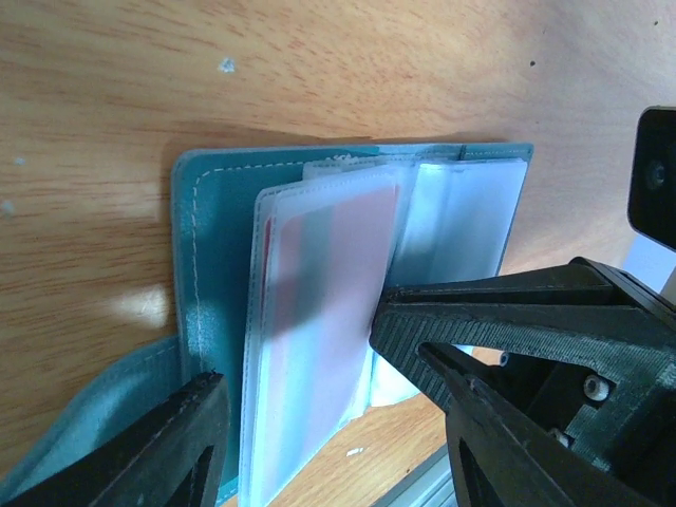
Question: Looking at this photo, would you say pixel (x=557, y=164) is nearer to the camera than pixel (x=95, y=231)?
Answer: Nope.

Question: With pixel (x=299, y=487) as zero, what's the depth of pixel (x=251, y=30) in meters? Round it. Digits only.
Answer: -0.08

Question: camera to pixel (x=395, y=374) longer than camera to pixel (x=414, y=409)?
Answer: Nope.

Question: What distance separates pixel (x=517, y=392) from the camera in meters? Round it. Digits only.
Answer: 0.15

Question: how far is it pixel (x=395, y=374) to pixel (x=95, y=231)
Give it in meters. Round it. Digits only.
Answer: 0.12

